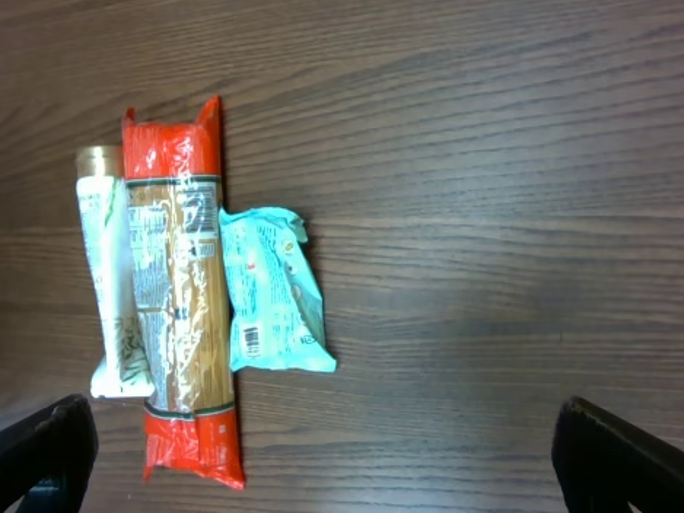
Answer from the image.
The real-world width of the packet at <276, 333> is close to 6.8 centimetres.
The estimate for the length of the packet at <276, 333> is 12.5 centimetres.
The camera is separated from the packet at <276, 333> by 35.4 centimetres.
